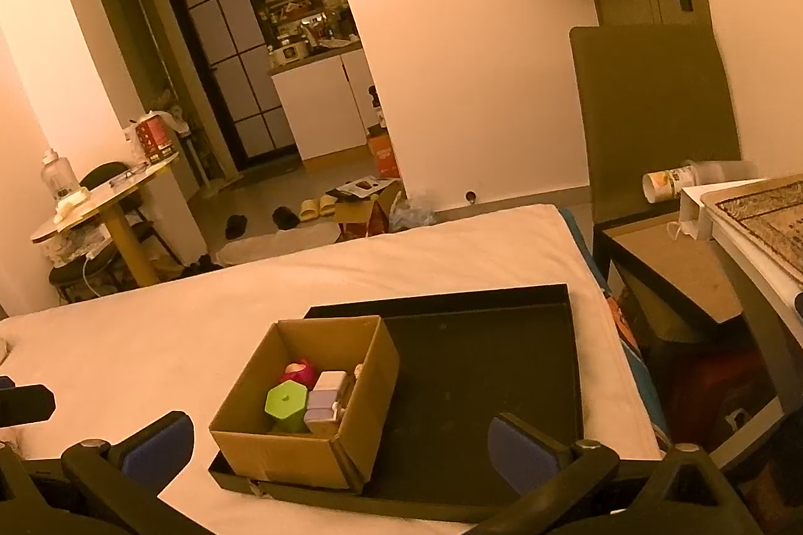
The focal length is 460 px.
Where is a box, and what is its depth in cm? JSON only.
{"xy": [334, 344], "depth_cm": 60.6}
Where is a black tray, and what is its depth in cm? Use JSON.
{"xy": [478, 355], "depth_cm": 58.7}
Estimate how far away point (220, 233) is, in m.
2.657
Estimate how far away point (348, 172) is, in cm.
276.7
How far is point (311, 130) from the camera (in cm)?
296.7
